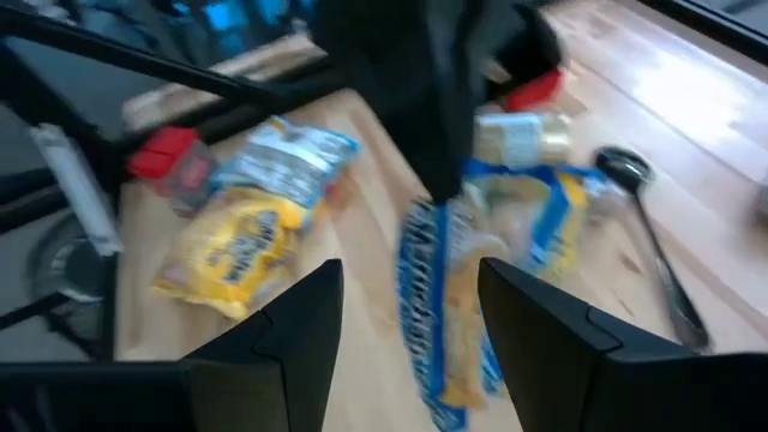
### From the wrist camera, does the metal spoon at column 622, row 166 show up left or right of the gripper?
Right.

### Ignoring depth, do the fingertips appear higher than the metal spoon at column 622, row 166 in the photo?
No.

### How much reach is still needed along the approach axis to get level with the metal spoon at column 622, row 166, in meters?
~0.263 m.

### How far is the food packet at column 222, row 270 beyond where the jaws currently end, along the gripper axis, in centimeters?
~20.5 cm.

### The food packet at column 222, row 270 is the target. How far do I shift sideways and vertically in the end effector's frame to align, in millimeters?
Left 150 mm, then down 111 mm.

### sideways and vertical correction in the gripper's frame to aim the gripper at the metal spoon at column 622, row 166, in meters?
Right 0.215 m, then down 0.031 m.

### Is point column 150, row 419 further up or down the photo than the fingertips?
Down.

